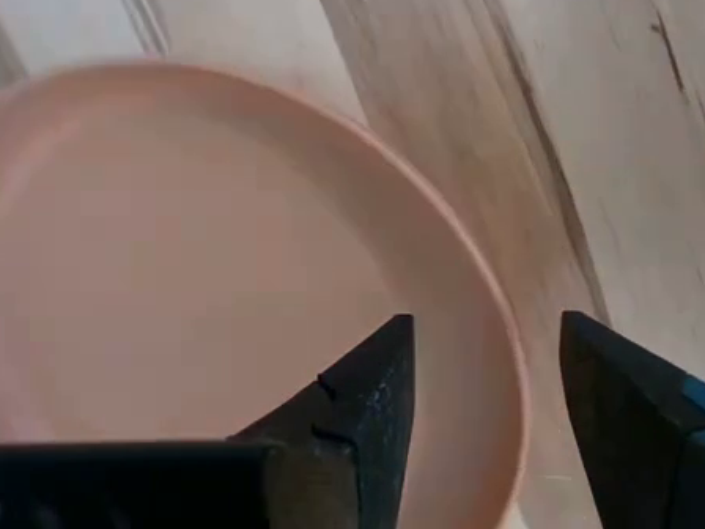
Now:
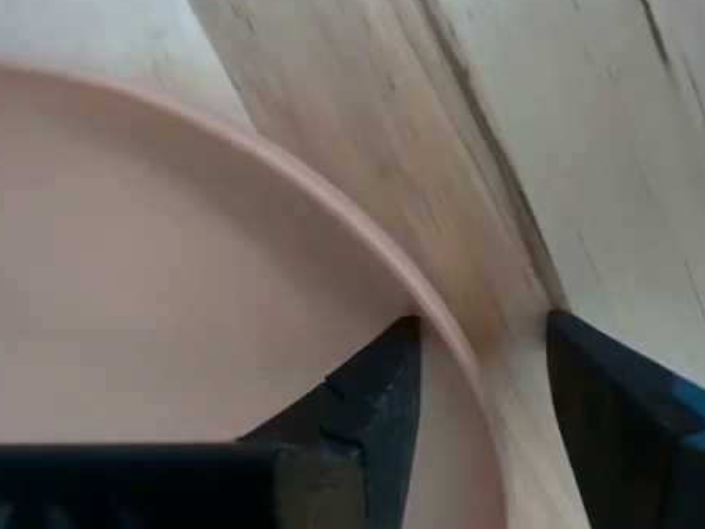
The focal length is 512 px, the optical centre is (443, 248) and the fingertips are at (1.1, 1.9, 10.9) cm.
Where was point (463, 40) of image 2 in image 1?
[530, 64]
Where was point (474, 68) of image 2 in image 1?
[536, 85]
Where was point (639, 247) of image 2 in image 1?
[654, 229]
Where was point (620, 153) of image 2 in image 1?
[643, 154]
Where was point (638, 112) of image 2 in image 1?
[658, 123]
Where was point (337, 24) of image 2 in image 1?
[437, 47]
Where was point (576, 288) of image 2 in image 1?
[601, 258]
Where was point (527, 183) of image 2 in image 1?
[569, 172]
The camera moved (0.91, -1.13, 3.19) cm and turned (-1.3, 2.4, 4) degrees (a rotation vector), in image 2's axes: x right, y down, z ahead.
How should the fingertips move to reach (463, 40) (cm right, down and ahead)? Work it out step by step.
In image 1: (530, 64)
Lens distortion: small
Without the rotation = (530, 64) rotated by (1.3, -2.4, -4) degrees = (495, 47)
Shift in x = 495 − 463 = 32 px
Pixels from centre = 495 − 443 = 52 px
Depth = (focal length × move right − pixels from centre × move ahead) / shift = (512 × 0.91 − 52 × 3.19) / 32 = (465.92 − 165.88) / 32 = 300.04 / 32 = 9.4 cm
Right of the camera = (x − centre x) × depth / focal length = (463 − 443) × 9.4 / 512 = 0.4 cm
Down from the camera = (y − centre y) × depth / focal length = (40 − 248) × 9.4 / 512 = -3.8 cm
From the fingertips = (right, down, depth) − fingertips = (0.4, -3.8, 9.4) − (1.1, 1.9, 10.9) = (-0.7, -5.7, -1.5) cm
Is that point where the fingertips would close? no
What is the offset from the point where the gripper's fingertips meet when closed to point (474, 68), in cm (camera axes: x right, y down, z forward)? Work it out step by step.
In image 1: (536, 85)
Lens distortion: small
Without the rotation = (536, 85) rotated by (1.3, -2.4, -4) degrees = (503, 68)
Shift in x = 503 − 474 = 29 px
Pixels from centre = 503 − 443 = 60 px
Depth = (focal length × move right − pixels from centre × move ahead) / shift = (512 × 0.91 − 60 × 3.19) / 29 = (465.92 − 191.4) / 29 = 274.52 / 29 = 9.5 cm
Right of the camera = (x − centre x) × depth / focal length = (474 − 443) × 9.5 / 512 = 0.6 cm
Down from the camera = (y − centre y) × depth / focal length = (68 − 248) × 9.5 / 512 = -3.3 cm
From the fingertips = (right, down, depth) − fingertips = (0.6, -3.3, 9.5) − (1.1, 1.9, 10.9) = (-0.5, -5.2, -1.4) cm
Is that point where the fingertips would close? no
